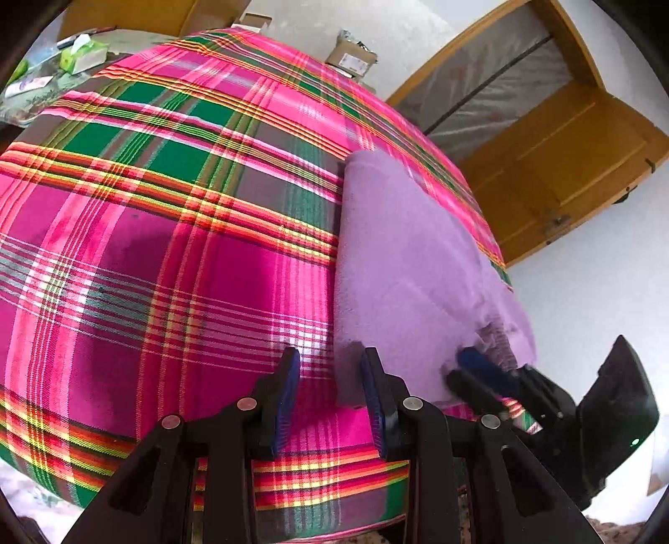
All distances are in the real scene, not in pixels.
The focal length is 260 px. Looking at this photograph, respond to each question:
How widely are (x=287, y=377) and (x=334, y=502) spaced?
8.4cm

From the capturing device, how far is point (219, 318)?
11.7 centimetres

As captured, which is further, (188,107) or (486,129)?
(486,129)

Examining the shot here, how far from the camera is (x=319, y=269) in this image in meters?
0.17

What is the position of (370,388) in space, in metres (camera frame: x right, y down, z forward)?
(0.015, 0.041, 0.099)

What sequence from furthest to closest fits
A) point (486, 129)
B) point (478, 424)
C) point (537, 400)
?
point (486, 129) → point (537, 400) → point (478, 424)

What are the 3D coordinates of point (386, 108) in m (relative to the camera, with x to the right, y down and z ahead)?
(0.127, -0.431, 0.501)

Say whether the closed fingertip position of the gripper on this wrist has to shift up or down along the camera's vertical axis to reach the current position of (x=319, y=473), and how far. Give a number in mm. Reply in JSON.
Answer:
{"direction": "down", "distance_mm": 62}

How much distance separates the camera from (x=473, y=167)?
5.047 ft

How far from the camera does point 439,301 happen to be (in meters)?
0.19

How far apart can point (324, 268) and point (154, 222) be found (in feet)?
0.36

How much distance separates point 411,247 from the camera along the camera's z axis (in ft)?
0.60

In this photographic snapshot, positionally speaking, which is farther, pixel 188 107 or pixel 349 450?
pixel 188 107

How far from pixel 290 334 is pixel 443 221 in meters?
0.18

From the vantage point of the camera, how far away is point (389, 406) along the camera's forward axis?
0.08 meters

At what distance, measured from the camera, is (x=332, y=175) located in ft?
0.74

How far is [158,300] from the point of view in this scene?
0.10m

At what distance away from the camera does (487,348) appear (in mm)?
218

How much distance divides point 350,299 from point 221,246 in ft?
0.26

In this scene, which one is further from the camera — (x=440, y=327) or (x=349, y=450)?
(x=440, y=327)

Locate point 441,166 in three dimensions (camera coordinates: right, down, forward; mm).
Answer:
(261, -292, 534)

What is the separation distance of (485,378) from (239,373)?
0.551 ft

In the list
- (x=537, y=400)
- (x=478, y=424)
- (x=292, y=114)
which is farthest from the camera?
(x=292, y=114)

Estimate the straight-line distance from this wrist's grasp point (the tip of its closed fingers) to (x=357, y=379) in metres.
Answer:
0.02

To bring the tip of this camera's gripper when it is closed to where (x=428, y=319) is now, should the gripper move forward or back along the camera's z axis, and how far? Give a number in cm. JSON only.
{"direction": "forward", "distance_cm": 4.2}

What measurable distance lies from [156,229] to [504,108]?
2.12 m

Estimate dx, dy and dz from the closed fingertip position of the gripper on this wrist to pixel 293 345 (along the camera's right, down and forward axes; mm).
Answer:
(-21, -4, 5)
